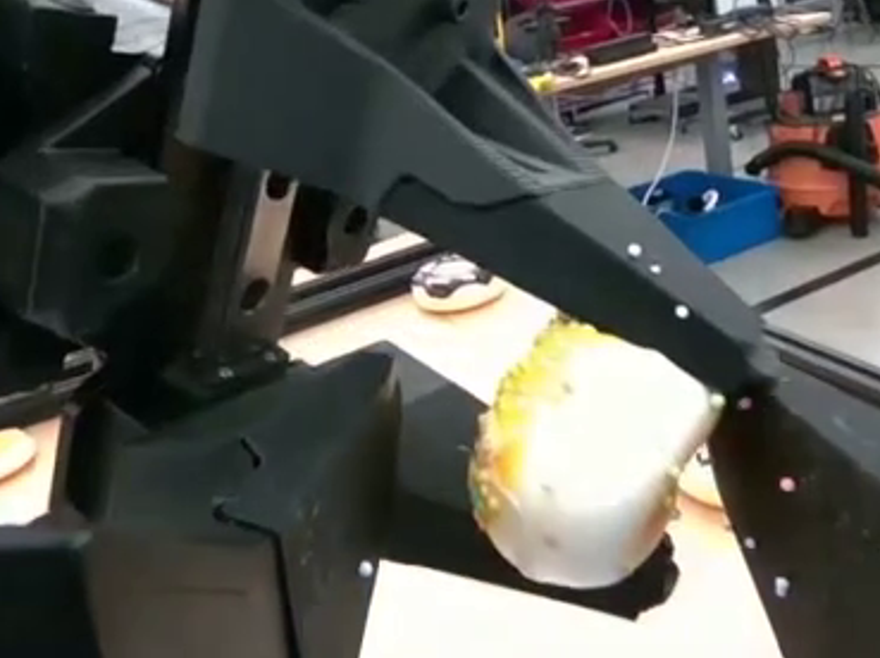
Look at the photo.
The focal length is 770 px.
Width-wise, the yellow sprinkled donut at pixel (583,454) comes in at 2.6 cm.
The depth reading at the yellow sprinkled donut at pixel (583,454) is 8.8 cm.
